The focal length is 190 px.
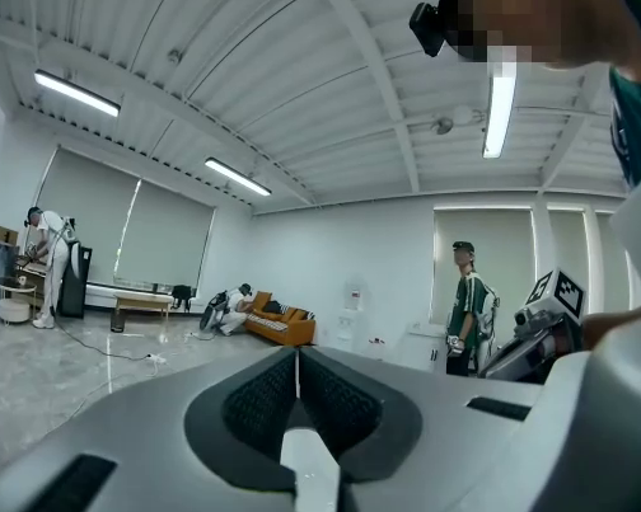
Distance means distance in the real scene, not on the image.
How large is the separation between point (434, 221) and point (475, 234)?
2.276 ft

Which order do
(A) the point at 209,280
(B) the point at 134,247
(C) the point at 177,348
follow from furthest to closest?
(A) the point at 209,280, (B) the point at 134,247, (C) the point at 177,348

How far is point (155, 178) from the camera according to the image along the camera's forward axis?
9.846ft

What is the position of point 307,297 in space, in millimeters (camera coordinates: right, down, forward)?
(-264, 852, 3835)

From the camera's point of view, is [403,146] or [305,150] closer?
[403,146]

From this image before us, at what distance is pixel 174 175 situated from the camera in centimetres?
331.9

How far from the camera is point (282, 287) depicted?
4.19m

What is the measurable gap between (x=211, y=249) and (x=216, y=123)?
3149 mm

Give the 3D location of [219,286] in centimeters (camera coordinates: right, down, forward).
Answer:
(-259.2, 80.2, 453.1)

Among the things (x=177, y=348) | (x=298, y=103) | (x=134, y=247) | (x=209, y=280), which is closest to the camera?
(x=298, y=103)

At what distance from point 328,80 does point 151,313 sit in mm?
4877

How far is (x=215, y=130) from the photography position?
2.00 meters

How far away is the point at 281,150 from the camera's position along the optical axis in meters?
2.61

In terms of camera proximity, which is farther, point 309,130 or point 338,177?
point 338,177

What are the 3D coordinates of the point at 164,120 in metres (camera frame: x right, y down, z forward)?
(-2.131, -1.920, 1.833)

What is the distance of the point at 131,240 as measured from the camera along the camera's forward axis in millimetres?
2798

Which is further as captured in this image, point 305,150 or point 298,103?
point 305,150

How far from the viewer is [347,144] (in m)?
2.35

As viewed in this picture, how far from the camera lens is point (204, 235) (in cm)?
422.7

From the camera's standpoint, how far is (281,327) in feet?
10.43

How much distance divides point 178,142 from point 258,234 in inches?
116.08

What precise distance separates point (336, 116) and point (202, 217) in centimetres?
388.0

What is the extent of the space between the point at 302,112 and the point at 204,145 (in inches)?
69.89
